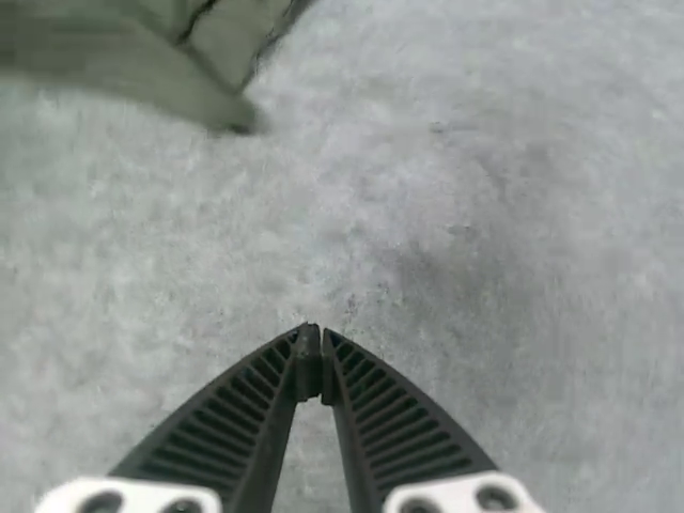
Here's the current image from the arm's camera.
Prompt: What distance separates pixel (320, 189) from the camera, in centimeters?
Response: ~22.7 centimeters

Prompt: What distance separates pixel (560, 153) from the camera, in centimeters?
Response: ~25.1 centimeters

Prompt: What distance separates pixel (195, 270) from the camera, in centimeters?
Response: ~21.4 centimeters

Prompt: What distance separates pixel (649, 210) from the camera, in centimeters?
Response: ~25.8 centimeters

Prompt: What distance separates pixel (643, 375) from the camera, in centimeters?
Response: ~25.2 centimeters

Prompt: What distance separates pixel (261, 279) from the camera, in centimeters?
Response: ~21.9 centimeters

